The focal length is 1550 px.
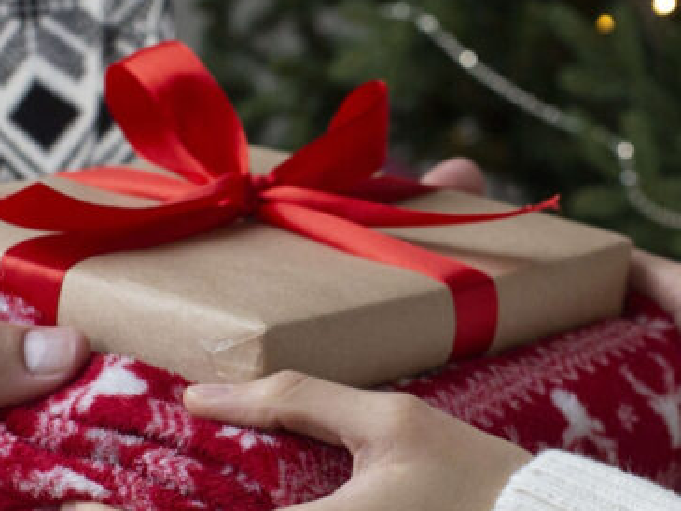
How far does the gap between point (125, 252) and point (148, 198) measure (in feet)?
0.25

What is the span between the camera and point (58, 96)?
0.99 meters

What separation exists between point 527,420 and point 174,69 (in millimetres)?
224

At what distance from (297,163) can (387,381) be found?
0.12 m

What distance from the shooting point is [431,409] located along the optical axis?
57 cm

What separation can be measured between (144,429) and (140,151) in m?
0.19

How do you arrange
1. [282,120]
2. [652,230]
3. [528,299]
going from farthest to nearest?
[282,120]
[652,230]
[528,299]

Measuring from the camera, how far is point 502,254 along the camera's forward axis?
0.69 metres

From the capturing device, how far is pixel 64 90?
990mm

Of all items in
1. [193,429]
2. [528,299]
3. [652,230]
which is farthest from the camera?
[652,230]

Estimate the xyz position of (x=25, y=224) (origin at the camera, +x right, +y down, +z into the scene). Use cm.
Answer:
(-13, -1, 64)

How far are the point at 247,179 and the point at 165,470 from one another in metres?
0.17

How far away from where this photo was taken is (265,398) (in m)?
0.54

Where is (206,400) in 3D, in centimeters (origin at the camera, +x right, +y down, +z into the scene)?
(-5, 5, 55)

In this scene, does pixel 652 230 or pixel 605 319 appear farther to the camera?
pixel 652 230

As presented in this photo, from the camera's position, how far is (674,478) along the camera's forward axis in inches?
29.2

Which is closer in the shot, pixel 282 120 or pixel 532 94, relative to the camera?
pixel 532 94

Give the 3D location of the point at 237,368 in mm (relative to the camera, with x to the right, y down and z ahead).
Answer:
(-37, 41, 565)

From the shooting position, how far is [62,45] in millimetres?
993

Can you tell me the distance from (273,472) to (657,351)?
0.85 ft

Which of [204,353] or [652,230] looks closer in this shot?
[204,353]

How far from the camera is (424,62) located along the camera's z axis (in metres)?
1.55

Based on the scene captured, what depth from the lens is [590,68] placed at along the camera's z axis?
4.78 feet
